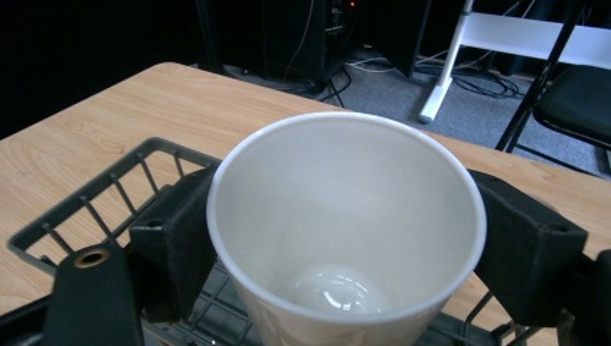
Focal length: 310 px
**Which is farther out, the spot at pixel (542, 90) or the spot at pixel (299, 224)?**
Of the spot at pixel (542, 90) and the spot at pixel (299, 224), the more distant from the viewpoint is the spot at pixel (542, 90).

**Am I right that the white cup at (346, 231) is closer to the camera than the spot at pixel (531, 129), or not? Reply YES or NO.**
YES.

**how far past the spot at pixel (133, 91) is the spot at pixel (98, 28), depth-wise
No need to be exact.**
The front-to-back separation from the spot at pixel (133, 91) back to the spot at pixel (98, 28) is 53cm.

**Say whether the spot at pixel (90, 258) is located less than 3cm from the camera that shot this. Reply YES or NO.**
NO.

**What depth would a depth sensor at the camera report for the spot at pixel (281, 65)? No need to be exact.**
The spot at pixel (281, 65) is at a depth of 155cm.

